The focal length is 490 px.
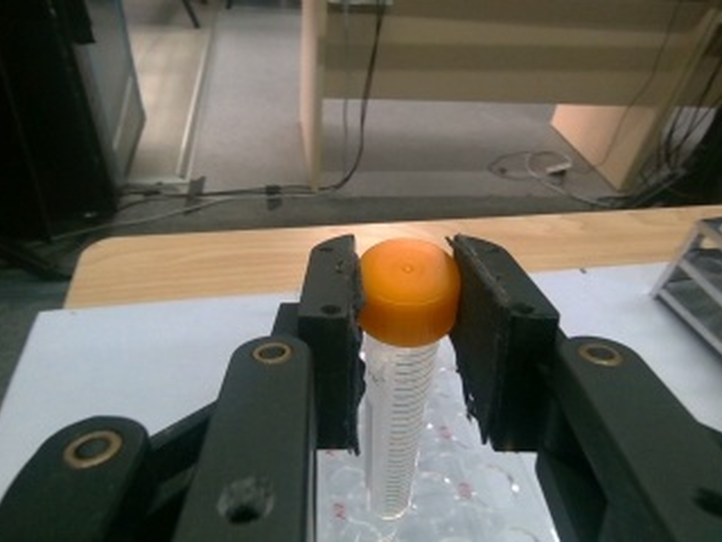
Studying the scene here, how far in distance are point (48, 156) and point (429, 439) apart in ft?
4.120

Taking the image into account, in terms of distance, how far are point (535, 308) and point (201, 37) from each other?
3211 mm

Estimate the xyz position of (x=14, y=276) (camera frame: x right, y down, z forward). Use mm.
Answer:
(-890, 15, 1237)

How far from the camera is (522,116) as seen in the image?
2.257m

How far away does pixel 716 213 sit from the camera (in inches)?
20.75

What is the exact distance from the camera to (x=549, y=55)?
1434mm

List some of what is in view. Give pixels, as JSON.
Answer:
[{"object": "clear graduated tube", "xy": [398, 407]}]

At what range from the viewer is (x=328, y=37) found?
1336mm

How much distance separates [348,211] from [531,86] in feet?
2.210

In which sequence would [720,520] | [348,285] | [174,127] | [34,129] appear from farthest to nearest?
[174,127], [34,129], [348,285], [720,520]

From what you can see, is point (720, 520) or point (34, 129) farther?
point (34, 129)

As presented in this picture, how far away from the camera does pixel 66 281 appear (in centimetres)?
123.7

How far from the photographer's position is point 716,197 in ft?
4.521

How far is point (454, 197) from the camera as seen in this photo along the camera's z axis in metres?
1.673

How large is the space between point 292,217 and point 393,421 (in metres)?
1.437

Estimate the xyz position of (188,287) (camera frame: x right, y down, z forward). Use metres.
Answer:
(-0.131, 0.013, 0.371)

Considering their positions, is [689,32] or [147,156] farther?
[147,156]

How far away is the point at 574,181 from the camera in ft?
5.996
